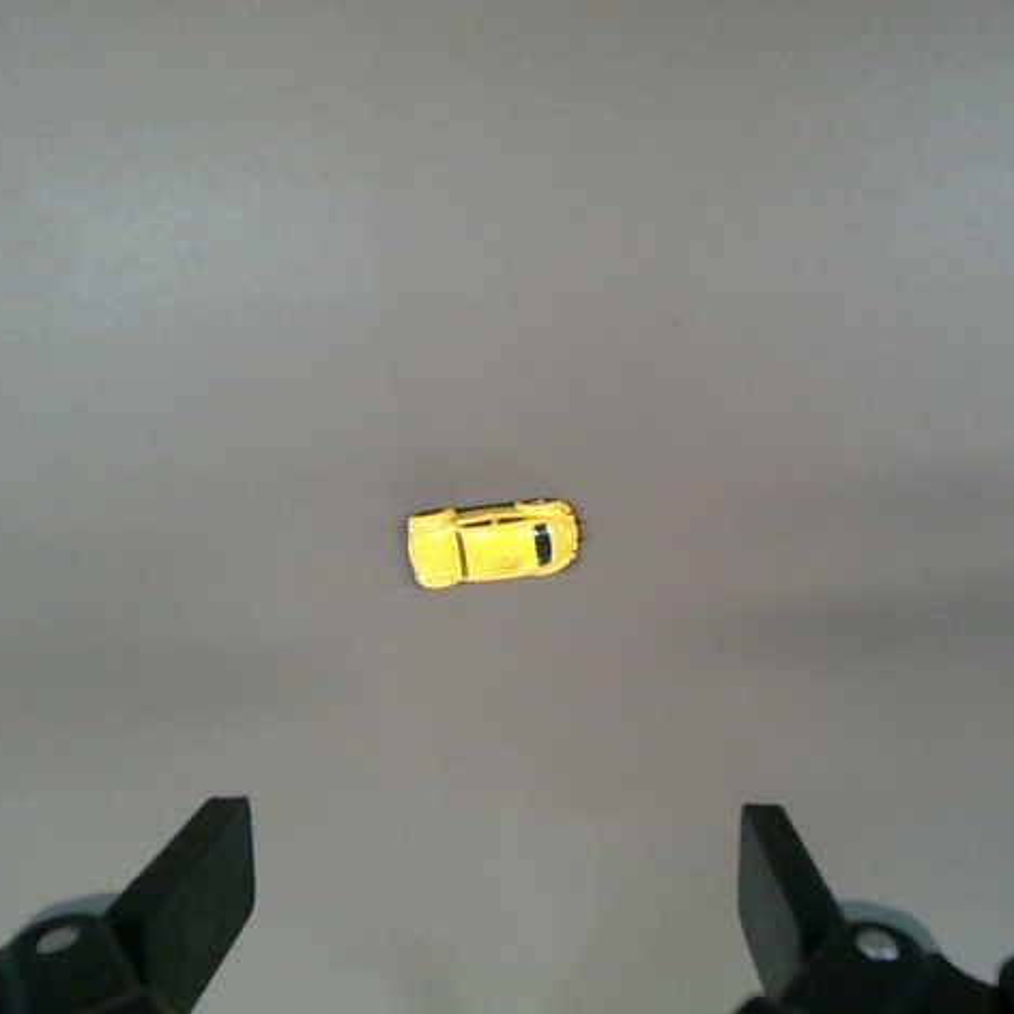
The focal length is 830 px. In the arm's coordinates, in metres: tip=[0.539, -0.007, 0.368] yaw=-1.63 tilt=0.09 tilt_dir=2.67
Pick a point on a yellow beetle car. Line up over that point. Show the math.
Yellow beetle car: pixel (516, 538)
Spot straight below the gripper: (556, 495)
Gap right in the picture ≈ -0.024 m
Gap up in the picture ≈ -0.020 m
Picture right, in the arm's axes = (cos(yaw), sin(yaw)) = (cos(-1.63), sin(-1.63)) = (-0.059, -0.998)
Picture up, in the arm's axes = (-sin(yaw), cos(yaw)) = (0.998, -0.059)
Move = gap right × picture right + gap up × picture up = -0.024 × (-0.059, -0.998) + (-0.020) × (0.998, -0.059) = (-0.019, 0.025) m
New position = tip + move = (0.539, -0.007) + (-0.019, 0.025) = (0.520, 0.018) m
Length of the move = √((-0.019)² + 0.025²) = 0.031 m
Already lined up (within 0.02 m)? 0.031 ≥ 0.02, so no
